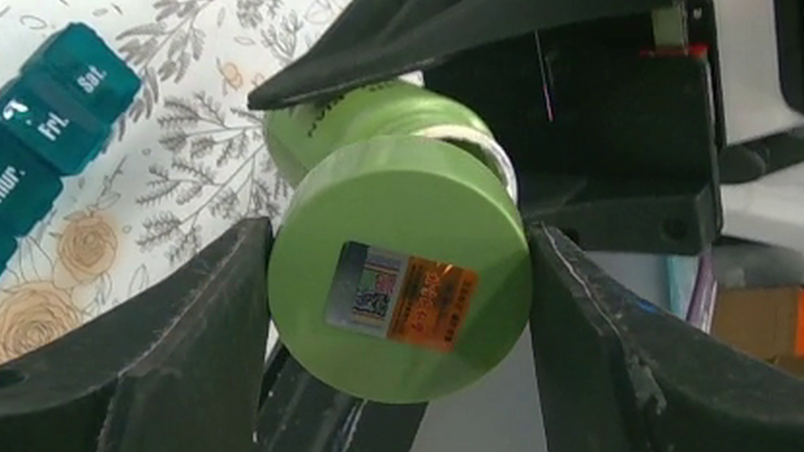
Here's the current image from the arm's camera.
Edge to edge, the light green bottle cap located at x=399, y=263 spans 2 inches.
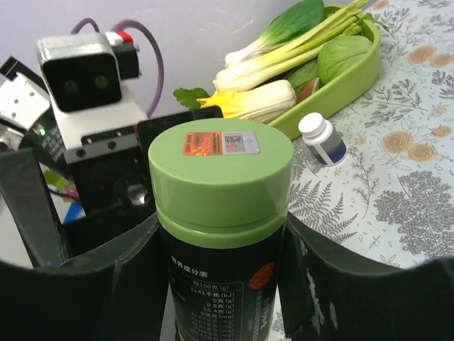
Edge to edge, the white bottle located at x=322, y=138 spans 2 inches.
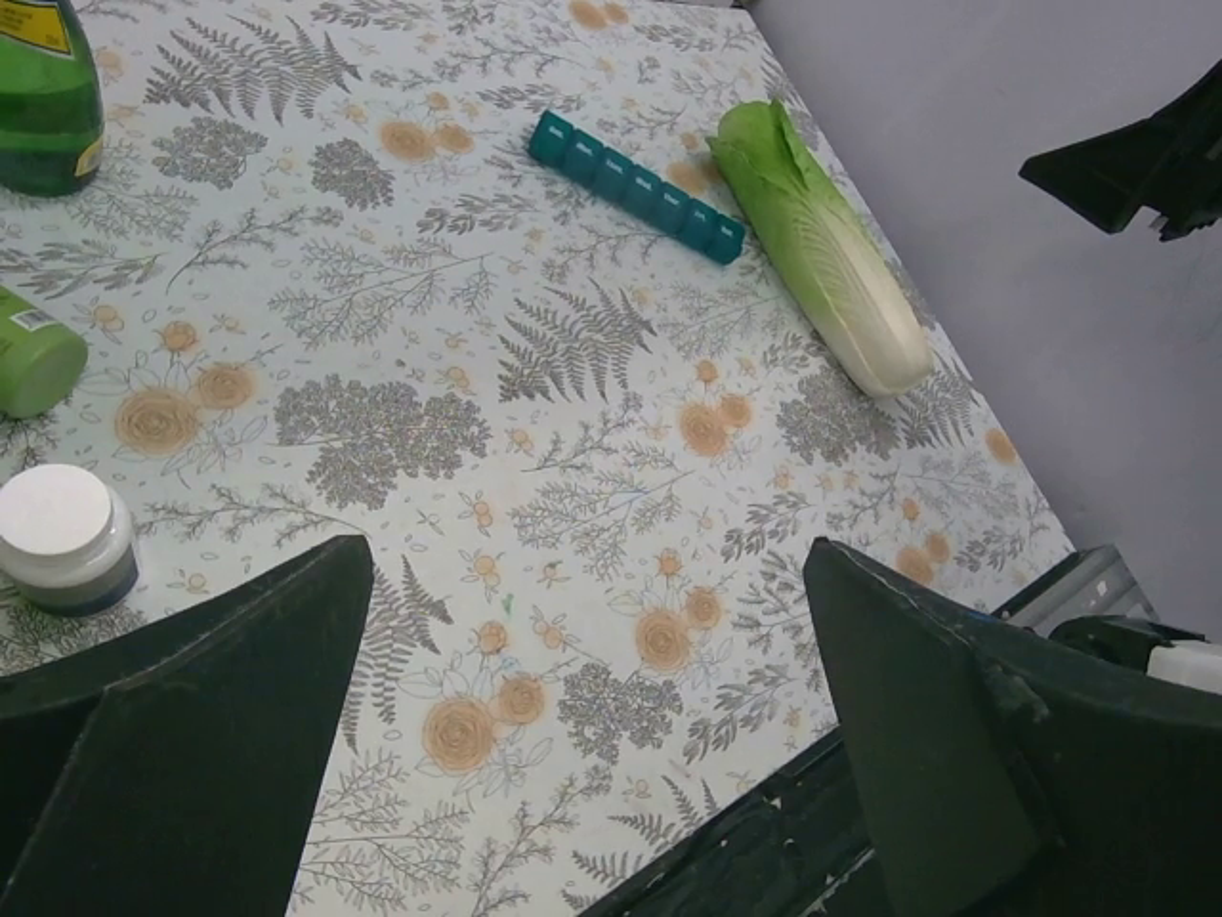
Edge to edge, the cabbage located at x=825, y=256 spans 3 inches.
